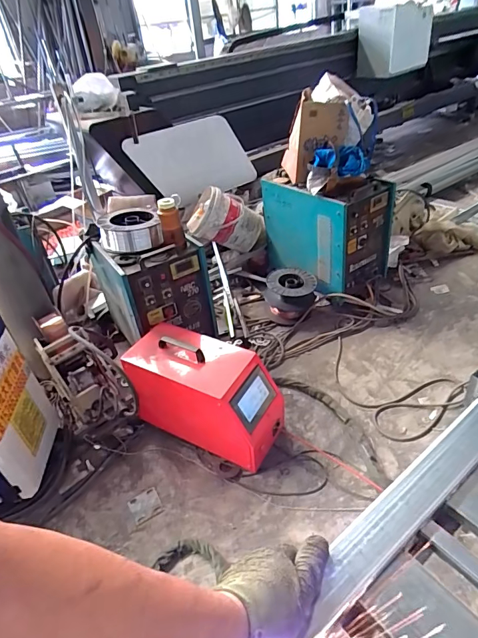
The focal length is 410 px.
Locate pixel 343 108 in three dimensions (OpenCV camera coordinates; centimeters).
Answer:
(49.1, -98.9, 193.0)

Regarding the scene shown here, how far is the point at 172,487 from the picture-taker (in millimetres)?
1499

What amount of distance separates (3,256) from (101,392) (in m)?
0.69

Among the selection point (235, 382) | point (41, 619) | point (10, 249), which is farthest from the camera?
point (10, 249)

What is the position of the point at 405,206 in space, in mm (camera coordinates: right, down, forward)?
(1045, -702, 2565)

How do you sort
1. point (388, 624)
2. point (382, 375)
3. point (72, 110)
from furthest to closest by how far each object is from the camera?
point (72, 110) > point (382, 375) > point (388, 624)

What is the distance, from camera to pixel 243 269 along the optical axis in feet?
8.80

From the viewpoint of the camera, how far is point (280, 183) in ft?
7.62

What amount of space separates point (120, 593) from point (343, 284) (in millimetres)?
1957

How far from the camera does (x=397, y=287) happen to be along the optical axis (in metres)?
2.37

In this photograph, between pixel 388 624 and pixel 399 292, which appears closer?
pixel 388 624

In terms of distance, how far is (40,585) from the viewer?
0.852 feet

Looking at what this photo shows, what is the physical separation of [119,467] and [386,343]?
135.5cm

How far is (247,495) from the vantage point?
145.2cm

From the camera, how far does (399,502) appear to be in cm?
48.9

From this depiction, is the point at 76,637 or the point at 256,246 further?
the point at 256,246

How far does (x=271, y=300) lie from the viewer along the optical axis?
228.0 cm

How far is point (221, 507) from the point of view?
141.6cm

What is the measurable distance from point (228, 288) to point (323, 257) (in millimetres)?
633

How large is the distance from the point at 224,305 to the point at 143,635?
2.11 m

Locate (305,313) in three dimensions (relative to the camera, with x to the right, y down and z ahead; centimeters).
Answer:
(35.7, -3.0, 217.9)

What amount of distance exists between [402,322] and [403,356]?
25.0 cm

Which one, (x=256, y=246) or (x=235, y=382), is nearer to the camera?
(x=235, y=382)
